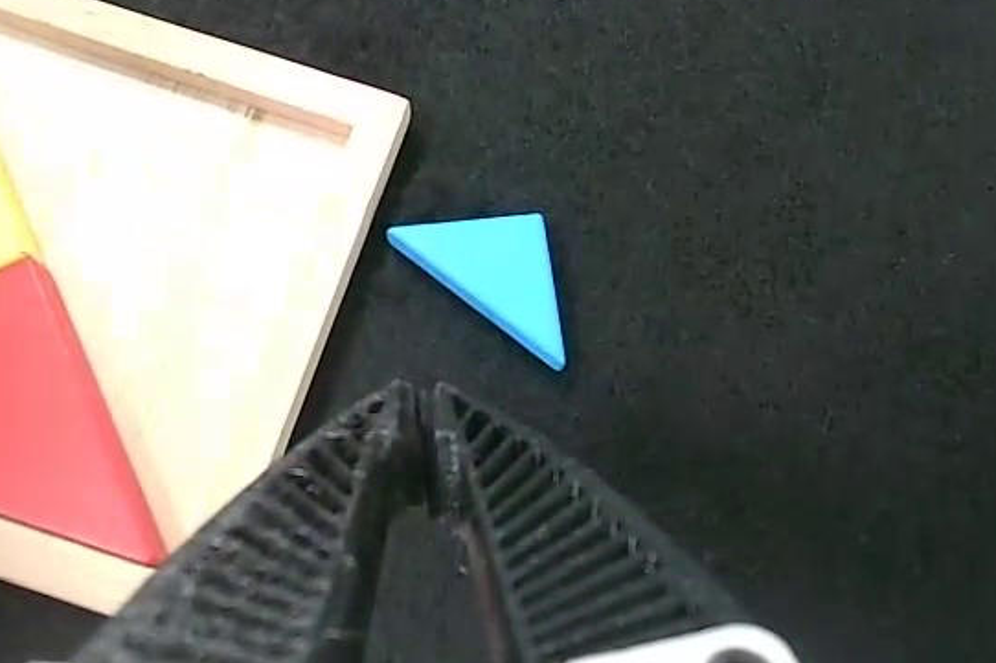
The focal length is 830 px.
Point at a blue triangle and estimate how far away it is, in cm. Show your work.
Position in the image: (491, 280)
Edges: (470, 305), (541, 213)
Size in the image = √((541 - 470)² + (305 - 213)²) = 116 px
Real size ≈ 2.6 cm
Distance = focal length × real size / size in the image = 830 × 2.6 / 116 = 18.6 cm
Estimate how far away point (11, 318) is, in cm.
17.1
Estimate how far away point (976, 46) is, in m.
0.211
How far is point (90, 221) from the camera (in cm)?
17.9
